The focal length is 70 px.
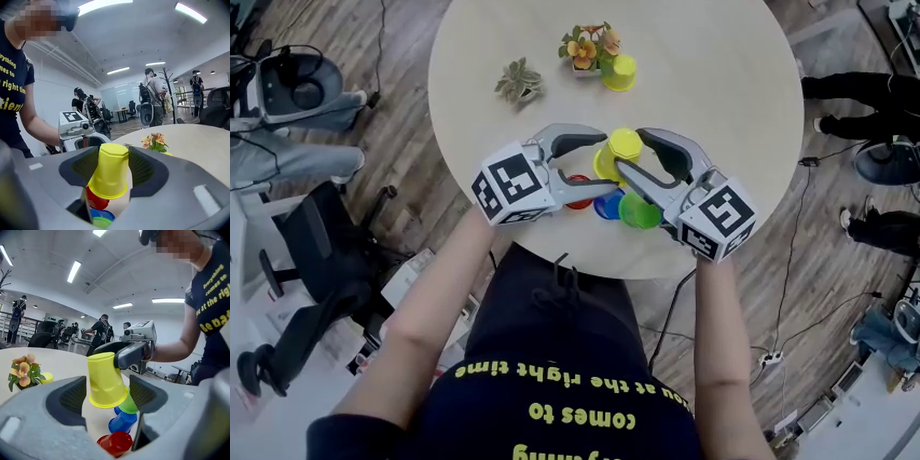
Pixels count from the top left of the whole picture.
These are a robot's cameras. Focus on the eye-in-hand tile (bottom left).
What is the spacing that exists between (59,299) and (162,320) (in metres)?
5.553

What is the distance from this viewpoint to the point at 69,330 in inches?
113.75

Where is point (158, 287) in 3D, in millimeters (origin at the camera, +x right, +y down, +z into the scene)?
(1763, -2224, 1955)

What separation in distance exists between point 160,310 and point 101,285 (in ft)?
11.104

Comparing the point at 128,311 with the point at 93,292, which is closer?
the point at 93,292

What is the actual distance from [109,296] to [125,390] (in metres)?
4.406

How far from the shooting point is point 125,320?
4.639m

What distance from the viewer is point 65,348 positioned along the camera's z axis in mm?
2751

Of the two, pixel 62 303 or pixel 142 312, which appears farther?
pixel 142 312

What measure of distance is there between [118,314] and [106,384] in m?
5.563

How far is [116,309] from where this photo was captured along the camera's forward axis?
451.1 cm

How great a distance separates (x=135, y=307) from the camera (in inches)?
144.93

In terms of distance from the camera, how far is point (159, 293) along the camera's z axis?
2176 millimetres

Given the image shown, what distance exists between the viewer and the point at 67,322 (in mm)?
3547

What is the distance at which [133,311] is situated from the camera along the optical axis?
411.5cm

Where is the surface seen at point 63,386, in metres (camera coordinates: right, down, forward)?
(-0.047, 0.039, 0.047)

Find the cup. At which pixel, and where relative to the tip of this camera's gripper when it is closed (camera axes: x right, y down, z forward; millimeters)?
[105,380], offset (-10, -4, -29)
